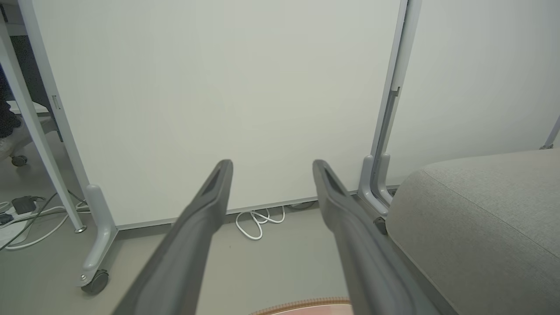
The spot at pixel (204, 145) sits 664 millimeters from the camera.
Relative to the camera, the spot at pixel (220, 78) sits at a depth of 600 millimeters.
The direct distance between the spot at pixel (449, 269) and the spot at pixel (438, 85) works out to 659 millimeters.
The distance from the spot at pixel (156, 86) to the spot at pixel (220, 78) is 171 millimeters.
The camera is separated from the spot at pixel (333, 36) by 630 millimeters.
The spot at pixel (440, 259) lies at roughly 459 millimeters from the camera.
